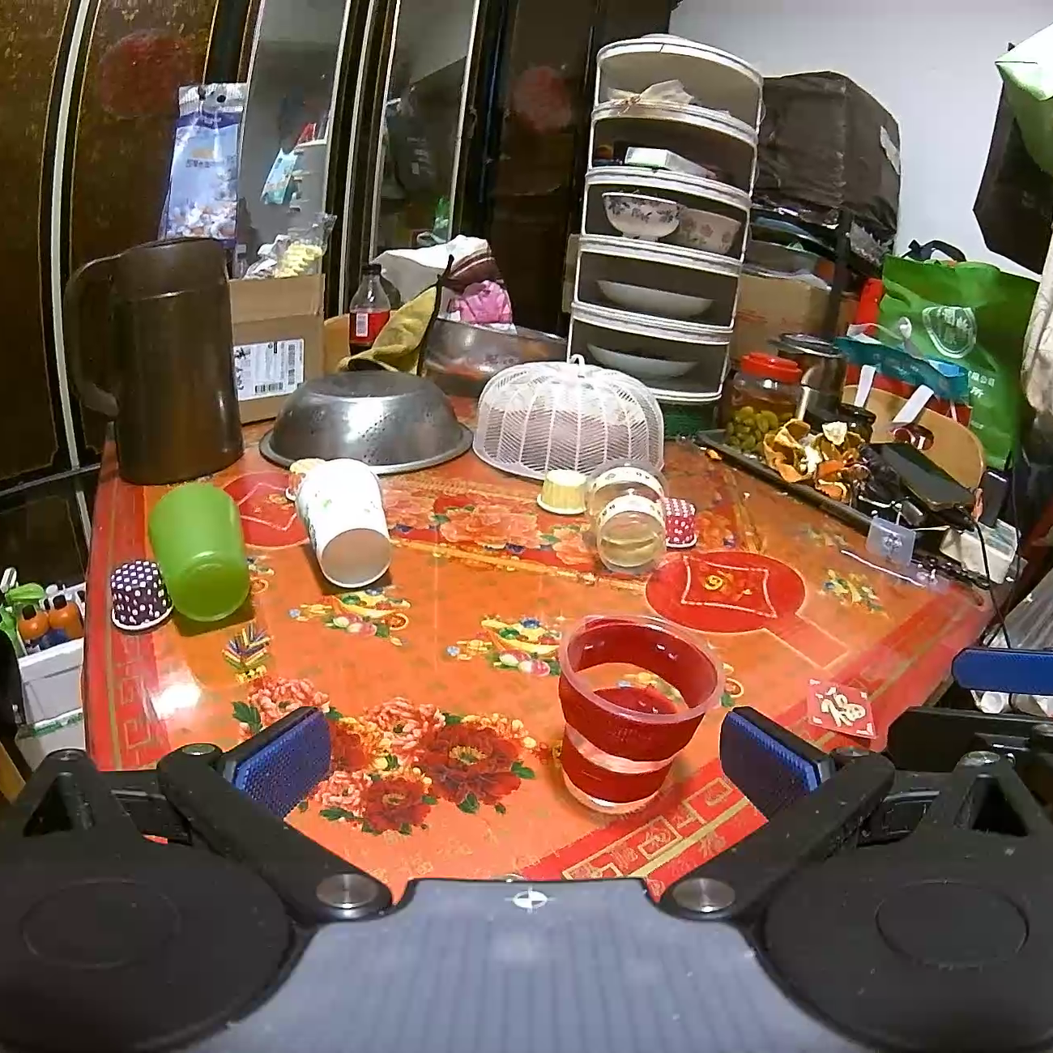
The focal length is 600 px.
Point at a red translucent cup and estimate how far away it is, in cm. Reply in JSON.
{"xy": [634, 714], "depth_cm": 23.1}
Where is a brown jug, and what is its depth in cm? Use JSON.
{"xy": [172, 361], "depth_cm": 50.6}
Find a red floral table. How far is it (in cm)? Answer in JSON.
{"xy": [444, 633], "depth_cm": 38.4}
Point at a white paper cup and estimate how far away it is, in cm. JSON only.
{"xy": [347, 523], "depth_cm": 38.7}
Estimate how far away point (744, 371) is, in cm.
70.2
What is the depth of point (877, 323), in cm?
99.3
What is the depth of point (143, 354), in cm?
48.7
